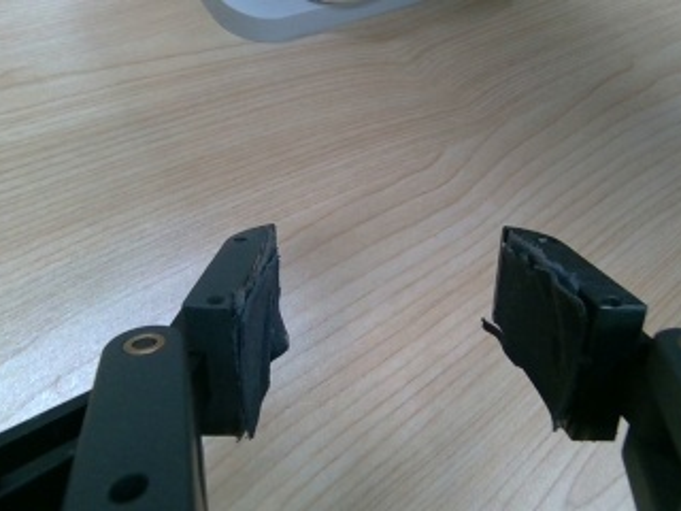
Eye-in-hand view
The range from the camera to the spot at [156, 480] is 0.048 metres.
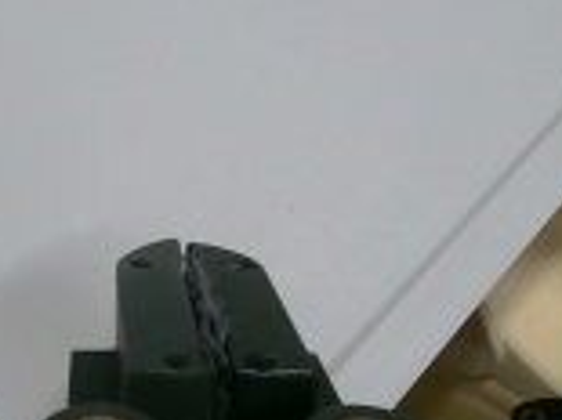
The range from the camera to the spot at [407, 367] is 0.119 metres.
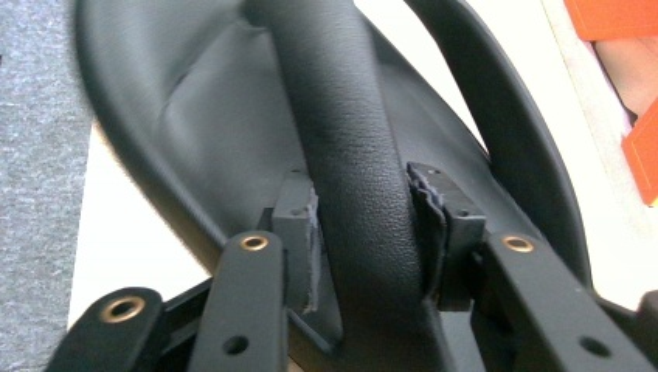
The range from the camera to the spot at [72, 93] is 0.762 metres.
